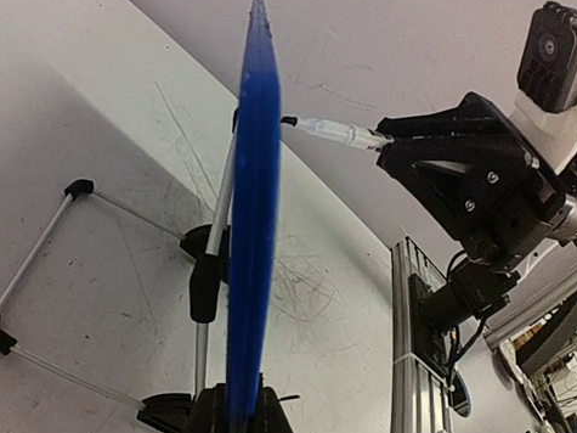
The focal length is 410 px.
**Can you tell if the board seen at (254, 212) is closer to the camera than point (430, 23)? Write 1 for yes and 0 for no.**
1

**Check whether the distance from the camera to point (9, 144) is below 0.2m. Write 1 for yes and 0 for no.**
0

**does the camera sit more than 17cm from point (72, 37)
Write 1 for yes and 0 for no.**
1

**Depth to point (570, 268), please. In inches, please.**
about 27in

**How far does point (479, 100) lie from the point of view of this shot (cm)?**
about 23cm

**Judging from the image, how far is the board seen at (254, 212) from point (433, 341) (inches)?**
about 22in

